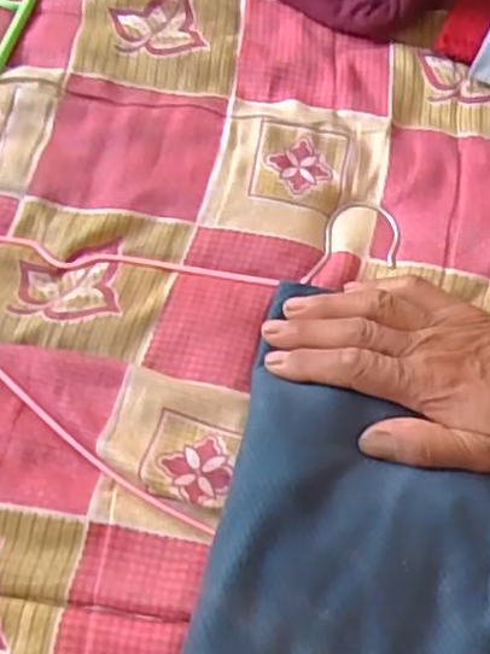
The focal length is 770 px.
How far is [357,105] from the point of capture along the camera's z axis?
0.489 meters

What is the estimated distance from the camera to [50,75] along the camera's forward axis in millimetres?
484

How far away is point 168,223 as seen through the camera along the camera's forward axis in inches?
17.60

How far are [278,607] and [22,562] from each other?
0.391 ft

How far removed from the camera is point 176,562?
1.171 feet

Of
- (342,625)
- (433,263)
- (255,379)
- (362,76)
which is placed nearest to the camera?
(342,625)

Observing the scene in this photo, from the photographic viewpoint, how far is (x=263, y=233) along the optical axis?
447 mm

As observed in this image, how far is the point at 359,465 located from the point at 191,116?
0.789ft

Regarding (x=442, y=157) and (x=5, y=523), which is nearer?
(x=5, y=523)

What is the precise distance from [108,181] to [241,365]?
13.8 centimetres

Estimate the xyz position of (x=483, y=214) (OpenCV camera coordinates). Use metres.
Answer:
(0.141, -0.067, 0.453)

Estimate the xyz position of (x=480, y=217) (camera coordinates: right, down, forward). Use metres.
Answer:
(0.140, -0.065, 0.452)

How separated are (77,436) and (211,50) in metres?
0.268

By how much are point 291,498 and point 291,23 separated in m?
0.336

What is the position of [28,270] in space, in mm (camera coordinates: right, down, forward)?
(-120, -31, 434)

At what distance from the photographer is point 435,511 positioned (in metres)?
0.359

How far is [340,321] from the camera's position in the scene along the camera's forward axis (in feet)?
1.329

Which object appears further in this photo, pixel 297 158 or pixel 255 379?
pixel 297 158

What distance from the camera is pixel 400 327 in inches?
15.94

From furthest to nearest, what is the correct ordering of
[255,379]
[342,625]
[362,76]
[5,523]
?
[362,76] > [255,379] > [5,523] > [342,625]

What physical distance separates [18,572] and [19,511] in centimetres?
2.7

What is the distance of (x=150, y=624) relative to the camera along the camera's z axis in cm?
34.4

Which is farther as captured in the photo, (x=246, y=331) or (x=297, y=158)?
(x=297, y=158)
